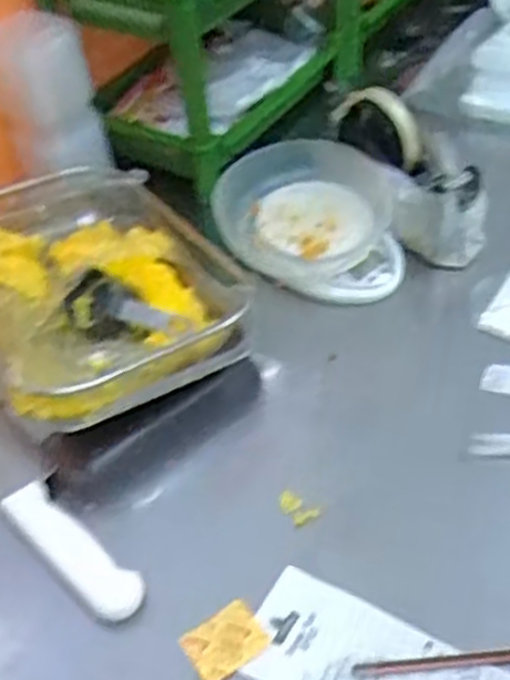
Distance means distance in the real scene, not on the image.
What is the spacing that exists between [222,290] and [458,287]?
0.219 metres

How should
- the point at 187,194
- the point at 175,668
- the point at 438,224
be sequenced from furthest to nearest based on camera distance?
the point at 187,194 > the point at 438,224 > the point at 175,668

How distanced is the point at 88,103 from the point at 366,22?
38.1cm

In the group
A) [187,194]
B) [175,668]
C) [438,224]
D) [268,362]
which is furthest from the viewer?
[187,194]

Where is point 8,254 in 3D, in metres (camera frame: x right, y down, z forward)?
(-0.224, -0.077, 0.769)

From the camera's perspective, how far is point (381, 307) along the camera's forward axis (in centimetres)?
73.3

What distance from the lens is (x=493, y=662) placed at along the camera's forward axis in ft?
1.634

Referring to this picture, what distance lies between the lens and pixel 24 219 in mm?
792

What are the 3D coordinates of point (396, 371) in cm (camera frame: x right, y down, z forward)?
(11.6, 2.6, 67.8)

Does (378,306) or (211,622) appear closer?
(211,622)

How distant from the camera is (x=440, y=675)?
19.62 inches

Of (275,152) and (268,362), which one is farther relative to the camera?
(275,152)

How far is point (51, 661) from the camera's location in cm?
52.4

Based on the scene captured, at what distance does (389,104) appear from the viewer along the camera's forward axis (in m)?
0.772

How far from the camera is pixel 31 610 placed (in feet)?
1.802

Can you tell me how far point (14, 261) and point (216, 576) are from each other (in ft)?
1.133

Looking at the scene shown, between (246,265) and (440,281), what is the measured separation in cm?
17.6

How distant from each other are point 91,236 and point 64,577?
33.2 centimetres

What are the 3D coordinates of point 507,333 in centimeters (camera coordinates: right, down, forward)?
(21.6, -0.5, 70.6)

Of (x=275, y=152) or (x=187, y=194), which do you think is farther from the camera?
(x=187, y=194)

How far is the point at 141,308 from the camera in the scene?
0.675 m

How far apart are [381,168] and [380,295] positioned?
0.384 ft

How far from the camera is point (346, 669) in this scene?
0.509 meters
